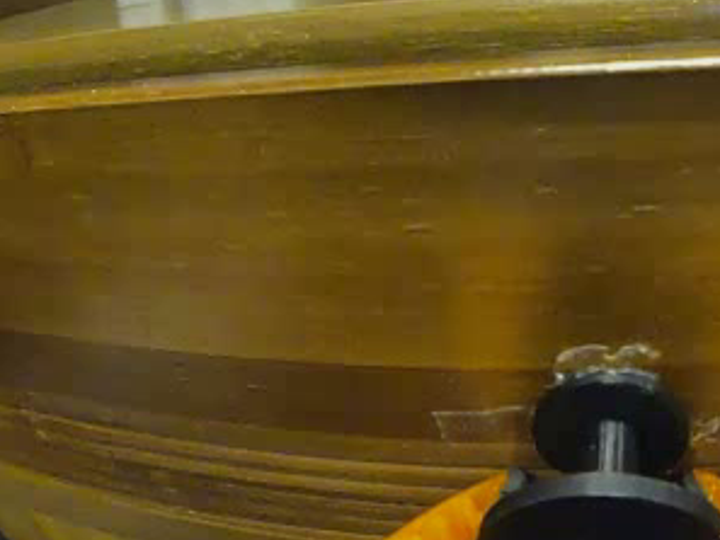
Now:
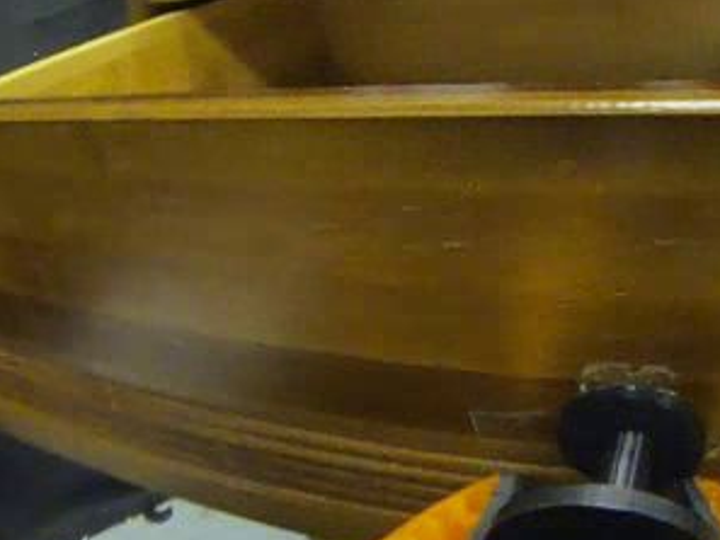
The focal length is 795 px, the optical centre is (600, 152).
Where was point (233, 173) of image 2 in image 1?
moved
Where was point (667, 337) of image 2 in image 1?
moved
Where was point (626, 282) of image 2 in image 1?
moved
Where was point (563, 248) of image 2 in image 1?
moved
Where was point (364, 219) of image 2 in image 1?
moved
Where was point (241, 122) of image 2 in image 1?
moved
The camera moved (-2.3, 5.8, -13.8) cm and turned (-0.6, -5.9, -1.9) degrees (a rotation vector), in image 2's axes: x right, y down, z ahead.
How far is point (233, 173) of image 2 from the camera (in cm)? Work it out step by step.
Same point in image 1: it moved, so can't triangulate
Estimated depth: about 12.9 cm
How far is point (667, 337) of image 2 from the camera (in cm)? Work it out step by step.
Same point in image 1: it moved, so can't triangulate
Estimated depth: about 12.7 cm
